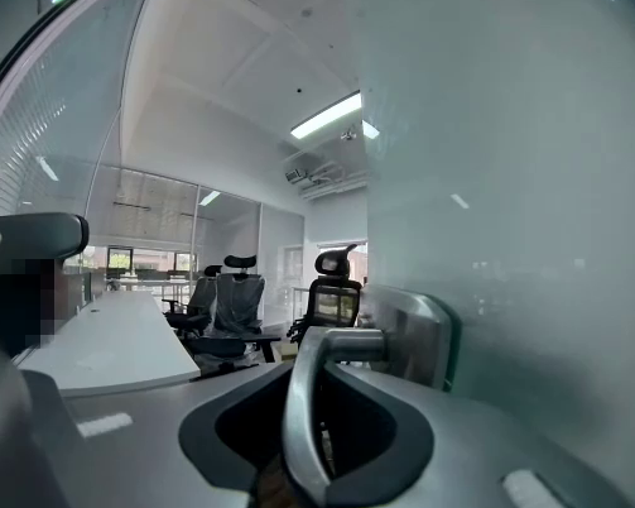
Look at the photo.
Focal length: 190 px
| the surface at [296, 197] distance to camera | 444.3 cm |
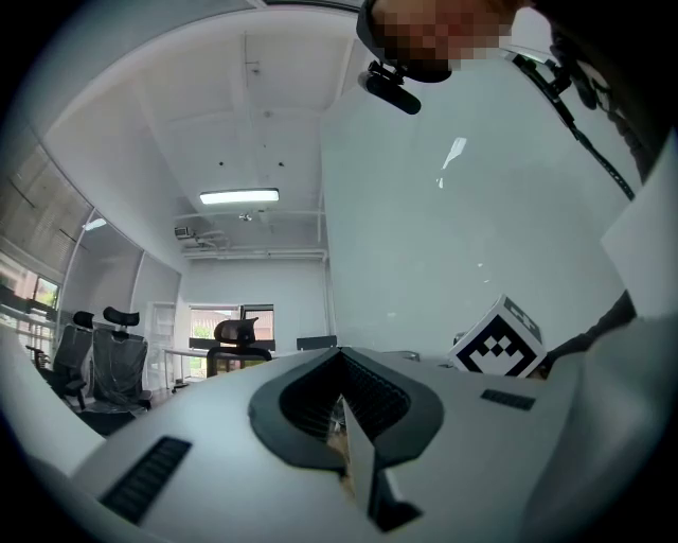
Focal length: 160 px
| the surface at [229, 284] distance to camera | 337.9 cm |
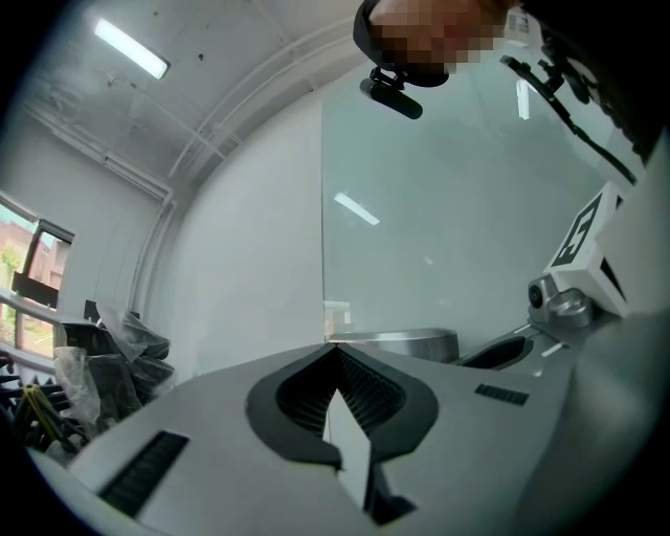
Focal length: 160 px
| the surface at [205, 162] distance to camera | 197.0 cm |
